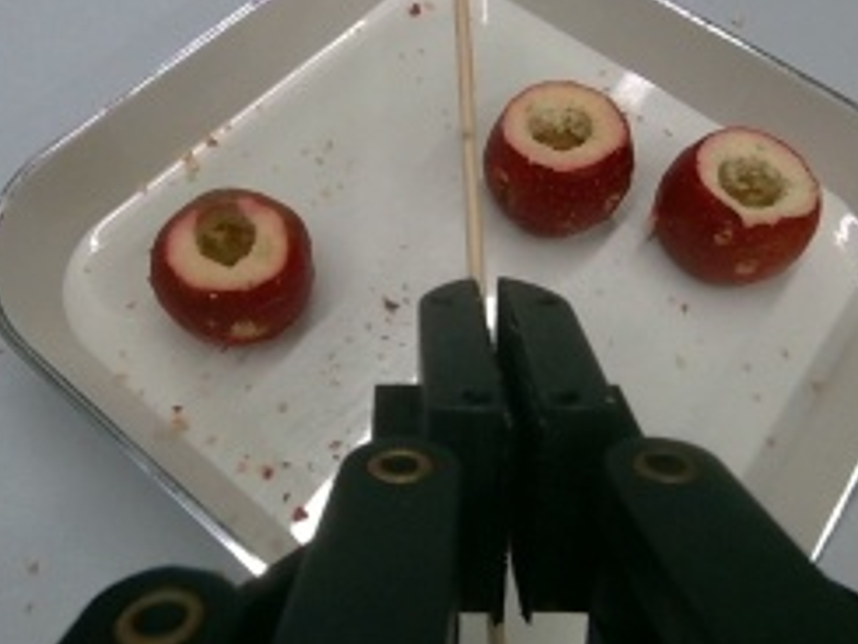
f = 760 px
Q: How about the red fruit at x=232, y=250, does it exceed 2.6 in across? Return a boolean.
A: false
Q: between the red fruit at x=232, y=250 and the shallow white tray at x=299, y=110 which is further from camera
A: Looks like the shallow white tray.
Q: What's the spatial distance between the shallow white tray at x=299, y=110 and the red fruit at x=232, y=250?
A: It comes to 4.9 cm.
